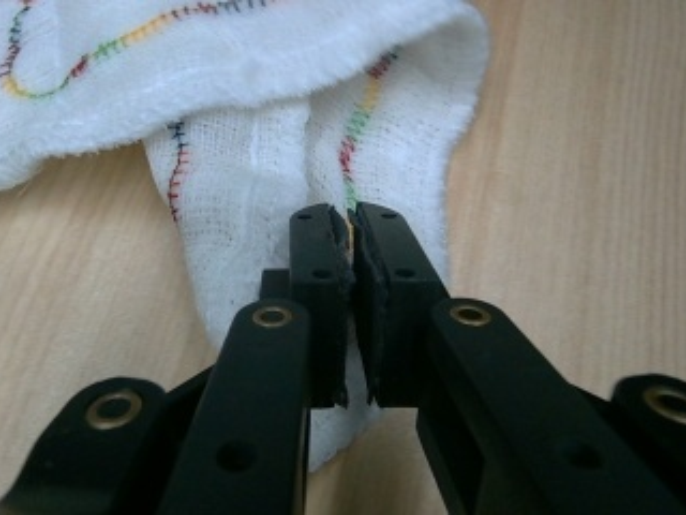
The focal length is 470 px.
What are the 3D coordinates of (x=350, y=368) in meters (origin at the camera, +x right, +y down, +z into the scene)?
(0.001, 0.022, 0.095)

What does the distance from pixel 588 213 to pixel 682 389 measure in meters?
0.071

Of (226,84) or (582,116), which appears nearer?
(226,84)

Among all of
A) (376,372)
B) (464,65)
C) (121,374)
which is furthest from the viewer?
(464,65)

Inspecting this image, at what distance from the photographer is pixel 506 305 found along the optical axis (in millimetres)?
115

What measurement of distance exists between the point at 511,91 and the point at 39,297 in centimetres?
13.6

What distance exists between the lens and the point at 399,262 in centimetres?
8.2

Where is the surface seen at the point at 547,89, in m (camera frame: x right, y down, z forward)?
(0.058, -0.048, 0.136)

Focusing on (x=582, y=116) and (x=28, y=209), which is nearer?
(x=28, y=209)

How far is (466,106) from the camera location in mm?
128

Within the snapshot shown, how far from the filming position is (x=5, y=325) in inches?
4.08

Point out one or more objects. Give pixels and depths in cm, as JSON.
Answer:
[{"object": "cloth", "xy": [224, 74], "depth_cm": 10.1}]

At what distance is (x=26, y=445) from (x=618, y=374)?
13.4 cm

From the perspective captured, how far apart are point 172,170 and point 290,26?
4.3cm

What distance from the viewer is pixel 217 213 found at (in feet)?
0.323

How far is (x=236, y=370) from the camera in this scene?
0.061 metres

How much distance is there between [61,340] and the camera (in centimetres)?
10.4

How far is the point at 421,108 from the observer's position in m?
0.124
